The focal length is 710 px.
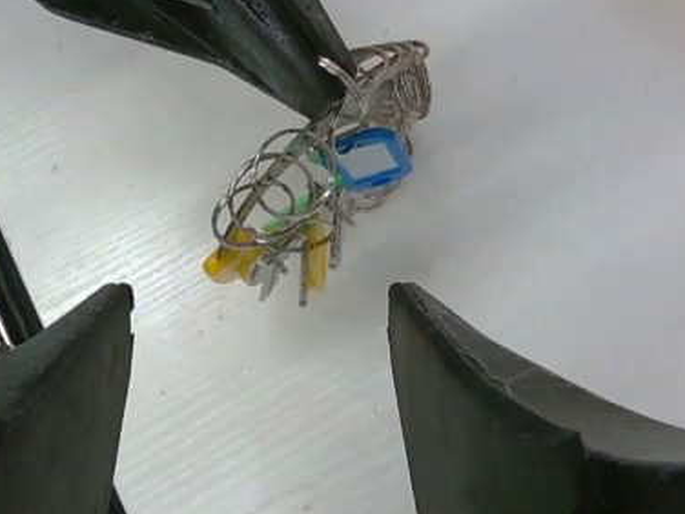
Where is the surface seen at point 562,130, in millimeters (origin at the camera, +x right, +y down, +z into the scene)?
(91, -53, 304)

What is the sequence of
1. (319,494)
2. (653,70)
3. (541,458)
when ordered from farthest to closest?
(653,70), (319,494), (541,458)

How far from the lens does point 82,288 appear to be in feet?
0.96

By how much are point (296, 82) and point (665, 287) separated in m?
0.20

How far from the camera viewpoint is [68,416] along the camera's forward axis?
3.81 inches

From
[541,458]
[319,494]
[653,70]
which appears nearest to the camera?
[541,458]

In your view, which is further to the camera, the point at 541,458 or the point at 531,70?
the point at 531,70

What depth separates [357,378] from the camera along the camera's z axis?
0.940 ft

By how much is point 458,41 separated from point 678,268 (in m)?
0.13

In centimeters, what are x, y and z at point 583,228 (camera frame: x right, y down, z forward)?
(9.6, -1.2, 29.7)

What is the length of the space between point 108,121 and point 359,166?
168 mm

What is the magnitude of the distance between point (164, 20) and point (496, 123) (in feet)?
0.58

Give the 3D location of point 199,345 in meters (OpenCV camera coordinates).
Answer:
(-0.059, 0.036, 0.289)

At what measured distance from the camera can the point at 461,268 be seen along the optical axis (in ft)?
0.96

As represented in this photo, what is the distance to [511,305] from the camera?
291 mm

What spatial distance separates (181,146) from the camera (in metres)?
0.30

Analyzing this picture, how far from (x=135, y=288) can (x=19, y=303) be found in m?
0.05

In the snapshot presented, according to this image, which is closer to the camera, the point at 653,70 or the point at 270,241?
the point at 270,241

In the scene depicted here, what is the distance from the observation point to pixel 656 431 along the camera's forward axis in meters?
0.08

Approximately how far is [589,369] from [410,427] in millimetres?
178

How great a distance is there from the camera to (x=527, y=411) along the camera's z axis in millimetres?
85

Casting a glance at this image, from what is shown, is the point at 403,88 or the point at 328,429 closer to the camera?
the point at 403,88

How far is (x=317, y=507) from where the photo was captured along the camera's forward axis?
0.28m
